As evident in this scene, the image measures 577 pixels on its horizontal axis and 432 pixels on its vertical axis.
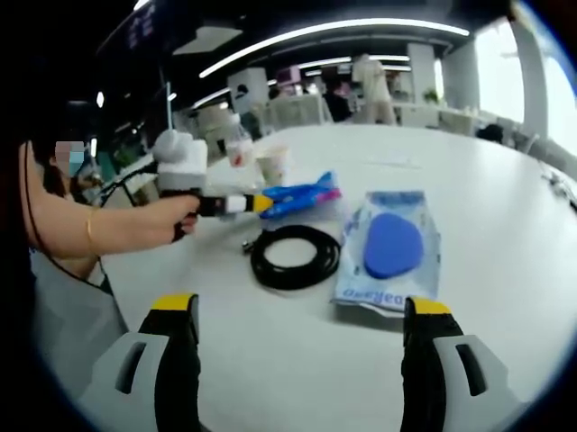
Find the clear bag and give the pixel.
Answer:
[388,247]

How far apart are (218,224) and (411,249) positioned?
12.43 inches

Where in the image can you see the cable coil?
[296,256]

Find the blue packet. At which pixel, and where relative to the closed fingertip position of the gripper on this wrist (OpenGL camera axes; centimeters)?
[303, 195], offset (-0.1, 8.6, -17.9)

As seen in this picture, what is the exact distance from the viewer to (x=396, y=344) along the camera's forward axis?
124 mm

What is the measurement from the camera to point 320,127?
0.969 meters

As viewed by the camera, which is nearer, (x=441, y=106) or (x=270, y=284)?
(x=270, y=284)

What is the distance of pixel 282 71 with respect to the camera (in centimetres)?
275.9

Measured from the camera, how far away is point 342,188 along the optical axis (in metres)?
0.366

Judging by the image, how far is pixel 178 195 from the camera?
20.1 centimetres

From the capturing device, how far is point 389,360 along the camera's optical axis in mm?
114

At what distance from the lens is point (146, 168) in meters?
0.184

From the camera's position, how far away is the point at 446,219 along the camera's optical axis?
235 millimetres

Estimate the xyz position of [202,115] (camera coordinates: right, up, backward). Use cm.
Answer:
(-287.3, 302.6, -473.6)

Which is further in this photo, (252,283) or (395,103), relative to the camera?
(395,103)

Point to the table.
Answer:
[469, 171]

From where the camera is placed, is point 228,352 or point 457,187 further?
point 457,187

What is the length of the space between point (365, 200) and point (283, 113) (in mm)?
1492

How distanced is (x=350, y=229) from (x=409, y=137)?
2.073 feet

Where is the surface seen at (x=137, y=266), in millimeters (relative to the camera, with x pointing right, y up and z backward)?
(-311, -101, -267)
